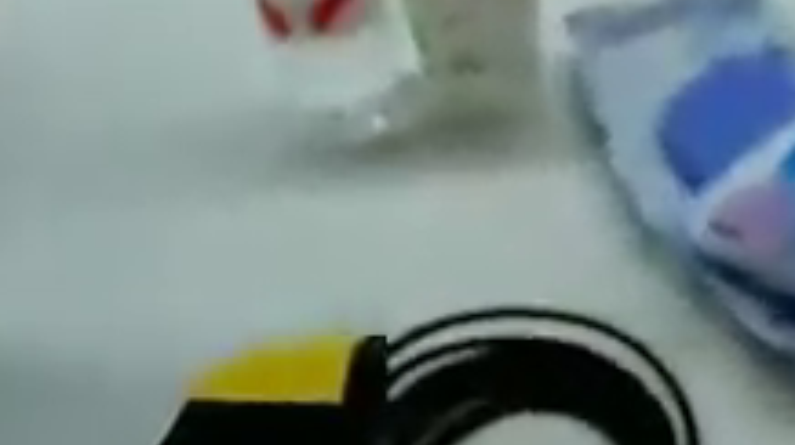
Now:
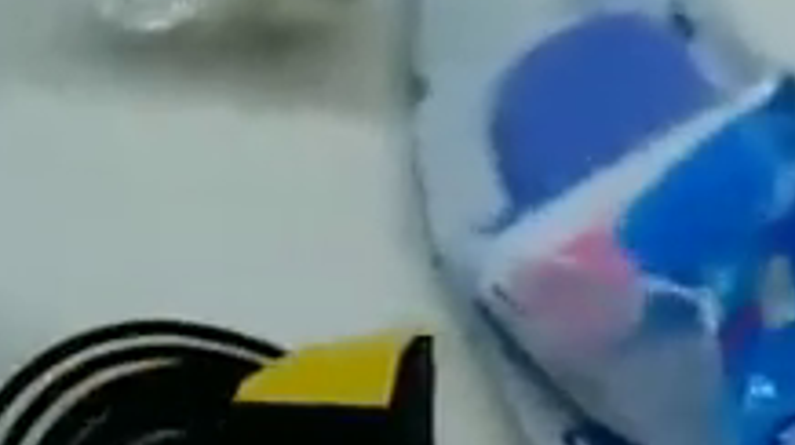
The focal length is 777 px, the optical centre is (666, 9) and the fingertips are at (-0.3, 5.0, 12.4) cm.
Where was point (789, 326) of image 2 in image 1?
out of view
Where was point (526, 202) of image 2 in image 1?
[702, 184]
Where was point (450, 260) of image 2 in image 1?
[662, 230]
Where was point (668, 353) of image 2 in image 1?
out of view
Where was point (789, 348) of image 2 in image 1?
out of view
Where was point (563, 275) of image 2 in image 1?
[752, 207]
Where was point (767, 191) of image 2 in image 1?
out of view
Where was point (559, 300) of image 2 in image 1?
[755, 222]
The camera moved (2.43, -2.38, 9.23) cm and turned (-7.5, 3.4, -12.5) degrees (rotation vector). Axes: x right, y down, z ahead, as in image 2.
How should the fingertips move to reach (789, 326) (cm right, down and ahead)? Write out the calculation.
Same point in image 1: out of view, so can't triangulate
Depth ≈ 17.4 cm
Right of the camera ≈ 2.9 cm
Down from the camera ≈ 7.6 cm
Offset = (right, down, depth) − fingertips = (2.9, 7.6, 17.4) − (-0.3, 5.0, 12.4) = (3.2, 2.6, 5.0) cm
Between the fingers? no
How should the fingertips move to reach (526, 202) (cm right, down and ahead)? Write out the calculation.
Same point in image 1: (702, 184)
Lens distortion: small
Without the rotation = (702, 184) rotated by (7.5, -3.4, 12.5) degrees = (629, 79)
Disparity in y = 79 − 202 = -123 px
Pixels from centre = 79 − 9 = 70 px
Depth = (focal length × move down − pixels from centre × move ahead) ÷ disparity = (777 × (-2.38) − 70 × 9.23) ÷ (-123) = (-1849.26 − 646.1) ÷ (-123) = -2495.36 ÷ (-123) = 20.3 cm
Right of the camera ≈ -3.8 cm
Down from the camera ≈ 5.2 cm
Offset = (right, down, depth) − fingertips = (-3.8, 5.2, 20.3) − (-0.3, 5.0, 12.4) = (-3.5, 0.2, 7.9) cm
Between the fingers? no
